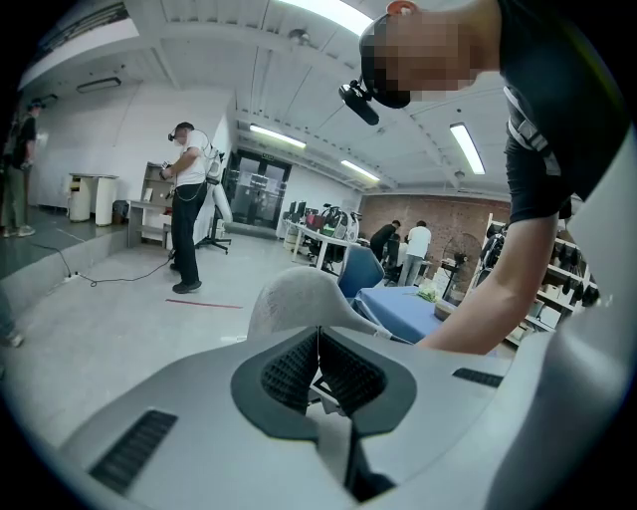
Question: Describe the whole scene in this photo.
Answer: A dark gripper with ridged jaws is in the foreground of a large white room with ceiling lights, and someone in a dark shirt leans in from the right with one arm reaching down. Behind it are rounded chairs, a table with a blue covering and full shelves by a brick wall. Several other people stand around the room, including one in a white top and dark trousers wearing gear on the head.

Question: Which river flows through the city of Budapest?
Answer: The Danube

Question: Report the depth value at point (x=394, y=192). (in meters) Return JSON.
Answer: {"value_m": 4.6}

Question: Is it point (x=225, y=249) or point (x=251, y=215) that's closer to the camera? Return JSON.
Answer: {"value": "point (x=225, y=249)"}

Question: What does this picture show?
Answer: It shows a wide-angle view past a gripper into a busy indoor workspace with people, chairs, tables and shelves.

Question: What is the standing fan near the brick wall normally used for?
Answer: It is used to blow air around and keep people cool.

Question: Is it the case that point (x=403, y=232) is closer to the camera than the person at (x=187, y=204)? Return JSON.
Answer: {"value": false}

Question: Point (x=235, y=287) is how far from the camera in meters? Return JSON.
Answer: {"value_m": 1.6}

